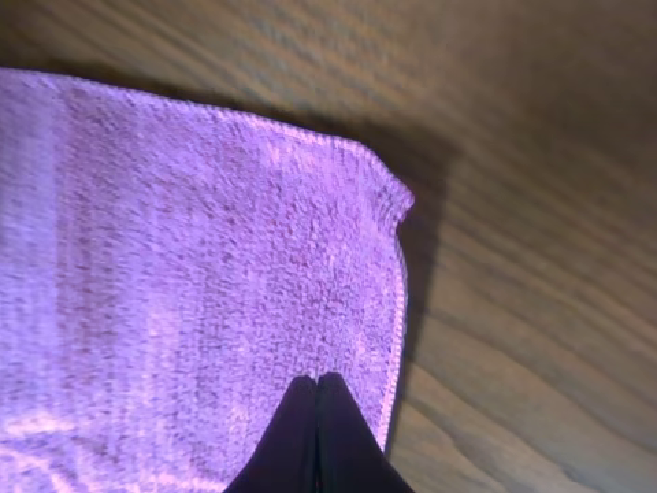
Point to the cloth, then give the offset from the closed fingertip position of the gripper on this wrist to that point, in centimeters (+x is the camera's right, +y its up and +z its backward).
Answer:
[123,234], offset (-7.1, 3.9, -6.4)

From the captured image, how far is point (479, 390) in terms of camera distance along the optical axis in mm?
172

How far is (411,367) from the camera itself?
0.560 feet

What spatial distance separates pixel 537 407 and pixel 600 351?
31mm

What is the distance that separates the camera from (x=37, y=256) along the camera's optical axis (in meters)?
0.162

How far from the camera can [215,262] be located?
0.526 feet

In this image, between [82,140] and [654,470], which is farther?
[654,470]

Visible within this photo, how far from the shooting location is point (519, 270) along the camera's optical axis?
158mm

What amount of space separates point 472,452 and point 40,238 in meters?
0.187

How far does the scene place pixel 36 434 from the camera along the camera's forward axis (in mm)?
181

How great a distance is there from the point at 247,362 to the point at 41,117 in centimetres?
11.5

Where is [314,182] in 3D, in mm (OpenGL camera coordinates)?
(-5, 22, -151)

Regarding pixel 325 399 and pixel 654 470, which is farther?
pixel 654 470

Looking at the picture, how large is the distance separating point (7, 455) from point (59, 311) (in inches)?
2.96

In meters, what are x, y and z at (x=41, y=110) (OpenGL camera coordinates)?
(-0.100, 0.047, -0.149)

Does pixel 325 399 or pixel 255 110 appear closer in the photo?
pixel 325 399

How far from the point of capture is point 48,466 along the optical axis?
185mm

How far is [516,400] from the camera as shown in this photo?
17.3 cm
